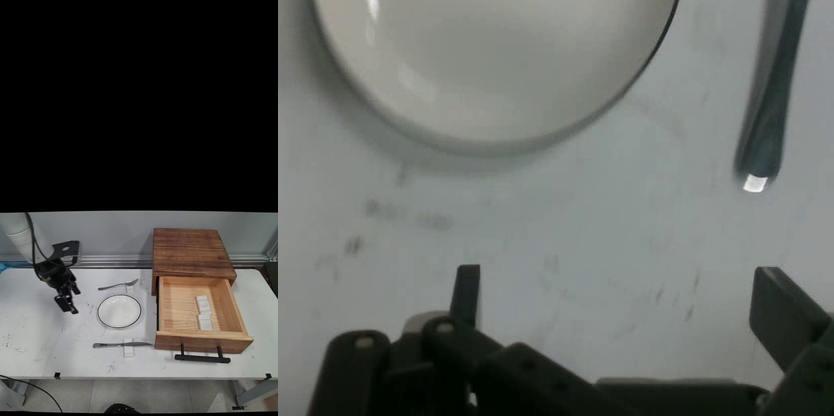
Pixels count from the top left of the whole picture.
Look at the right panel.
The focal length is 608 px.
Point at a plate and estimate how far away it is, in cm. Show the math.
Position in the image: (491, 23)
Edge pixels: (327, 44), (658, 44)
Span in pixels = 658 - 327 = 331 px
Physical span ≈ 16.3 cm
Distance from the camera = focal length · physical span / span in pixels = 608 · 16.3 / 331 = 29.9 cm
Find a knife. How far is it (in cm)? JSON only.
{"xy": [766, 134], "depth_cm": 32.1}
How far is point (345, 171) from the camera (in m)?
0.32
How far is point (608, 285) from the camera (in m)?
0.33
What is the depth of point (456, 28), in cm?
31.7
